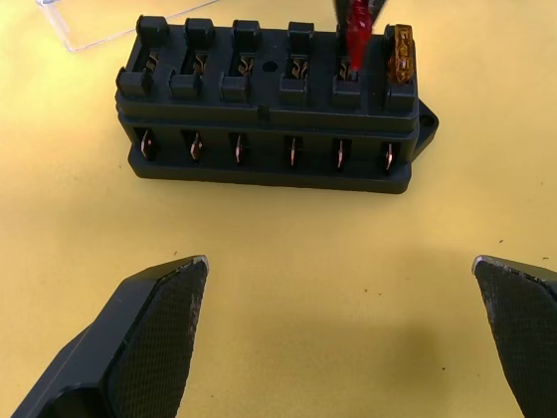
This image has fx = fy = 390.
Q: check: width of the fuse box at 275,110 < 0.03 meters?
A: No
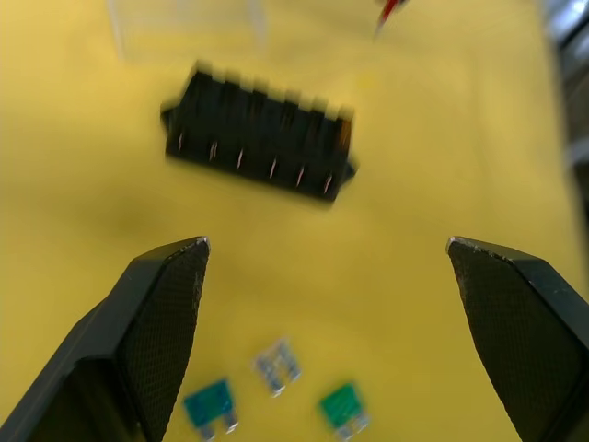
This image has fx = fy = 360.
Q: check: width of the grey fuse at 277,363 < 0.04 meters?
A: Yes
